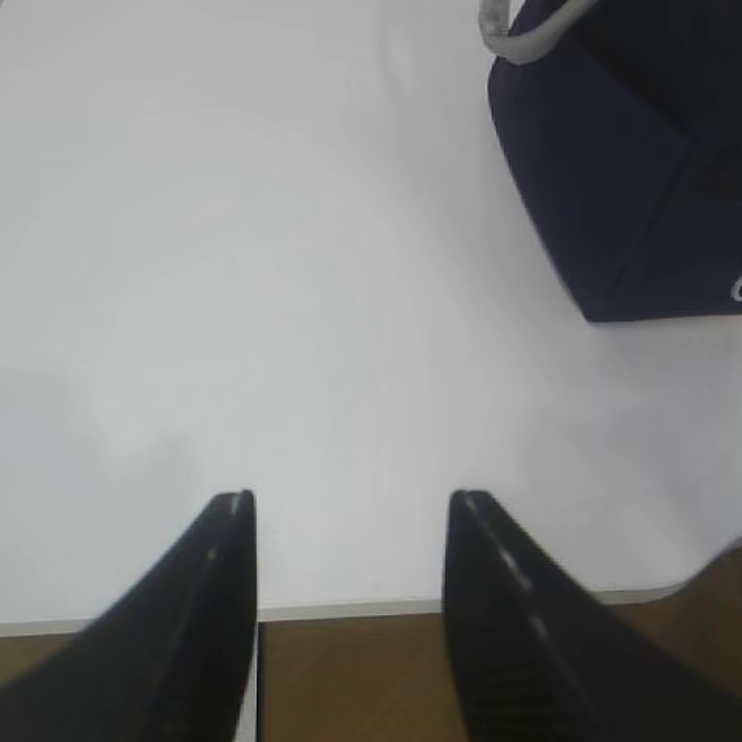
To line up with the grey strap handle, the gripper must shift right.
The lateral move that lines the hand up with the bag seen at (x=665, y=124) is 5.3in right.
The depth of the grey strap handle is 14.9in.
In the gripper's forward direction, the gap from the tips to the bag measures 9.2in.
From the wrist cam's viewpoint, getting the tool on the grey strap handle means going up.
